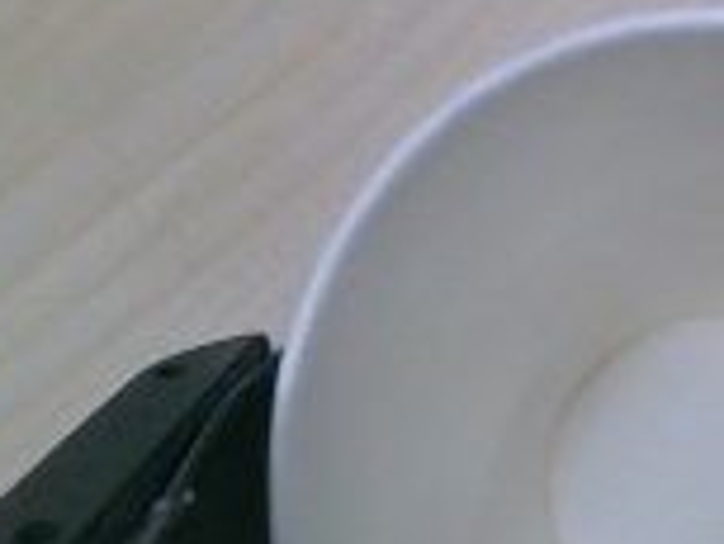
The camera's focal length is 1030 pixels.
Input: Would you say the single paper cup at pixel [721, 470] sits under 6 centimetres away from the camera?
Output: No.
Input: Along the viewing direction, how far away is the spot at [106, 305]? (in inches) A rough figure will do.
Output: 7 inches.
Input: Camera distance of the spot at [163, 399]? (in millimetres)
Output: 87 millimetres.
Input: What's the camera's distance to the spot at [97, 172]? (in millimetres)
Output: 185 millimetres.
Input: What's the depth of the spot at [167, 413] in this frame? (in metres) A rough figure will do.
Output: 0.08 metres.
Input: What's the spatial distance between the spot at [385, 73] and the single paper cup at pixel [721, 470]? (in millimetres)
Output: 97 millimetres.
